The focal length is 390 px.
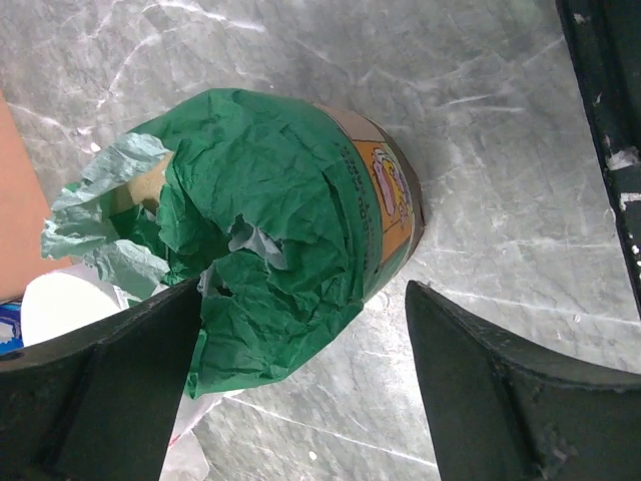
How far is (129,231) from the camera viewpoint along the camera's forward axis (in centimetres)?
14.6

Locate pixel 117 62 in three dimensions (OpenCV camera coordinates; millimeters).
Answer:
(-146, -130, 281)

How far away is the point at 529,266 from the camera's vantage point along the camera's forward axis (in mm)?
202

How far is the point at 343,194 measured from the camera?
0.124m

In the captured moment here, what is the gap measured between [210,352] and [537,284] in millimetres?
167

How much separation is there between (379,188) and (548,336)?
0.133 m

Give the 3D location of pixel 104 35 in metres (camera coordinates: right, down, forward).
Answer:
(-0.155, -0.149, 0.279)

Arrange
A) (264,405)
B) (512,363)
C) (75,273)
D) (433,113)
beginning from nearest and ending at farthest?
(512,363) < (75,273) < (433,113) < (264,405)

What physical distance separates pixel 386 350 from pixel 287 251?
6.31 inches

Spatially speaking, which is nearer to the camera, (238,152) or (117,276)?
(238,152)

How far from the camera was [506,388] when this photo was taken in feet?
0.260

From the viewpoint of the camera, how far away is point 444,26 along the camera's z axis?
189mm

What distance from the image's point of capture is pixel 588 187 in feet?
0.597

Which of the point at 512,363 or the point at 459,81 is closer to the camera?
the point at 512,363

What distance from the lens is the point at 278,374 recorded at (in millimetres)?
126

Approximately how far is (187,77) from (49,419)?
241 millimetres

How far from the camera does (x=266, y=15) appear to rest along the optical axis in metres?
0.225

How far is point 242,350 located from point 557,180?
0.540ft

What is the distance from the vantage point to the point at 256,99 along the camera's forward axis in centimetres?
13.0

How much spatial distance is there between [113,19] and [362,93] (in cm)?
19.2

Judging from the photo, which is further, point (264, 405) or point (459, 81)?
point (264, 405)

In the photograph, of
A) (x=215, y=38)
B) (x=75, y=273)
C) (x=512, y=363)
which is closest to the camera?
(x=512, y=363)

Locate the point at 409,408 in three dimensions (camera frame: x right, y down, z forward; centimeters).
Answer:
(5.8, 10.8, 25.4)
